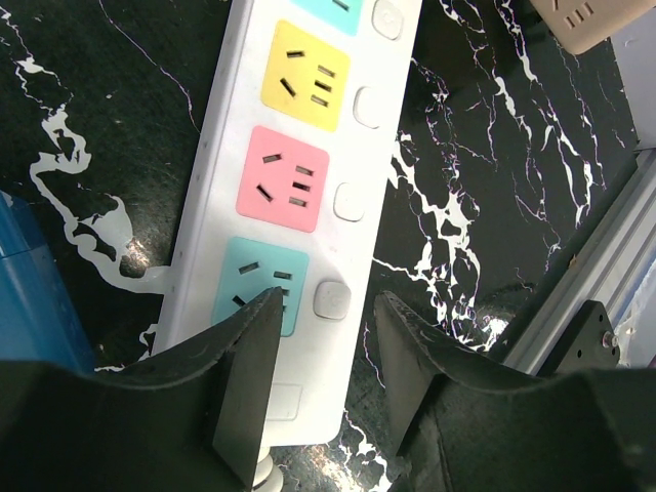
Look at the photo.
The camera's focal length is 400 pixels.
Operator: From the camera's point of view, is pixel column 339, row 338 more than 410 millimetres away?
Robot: nope
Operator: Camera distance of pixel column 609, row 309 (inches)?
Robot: Around 13.7 inches.
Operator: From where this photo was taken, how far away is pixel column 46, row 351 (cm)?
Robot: 9.2 centimetres or so.
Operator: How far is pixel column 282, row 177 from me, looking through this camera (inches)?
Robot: Around 6.0 inches.
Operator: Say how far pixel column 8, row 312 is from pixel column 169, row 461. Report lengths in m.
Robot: They're about 0.057 metres apart.
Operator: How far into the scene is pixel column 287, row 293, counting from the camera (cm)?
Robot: I'd say 15.5 centimetres.
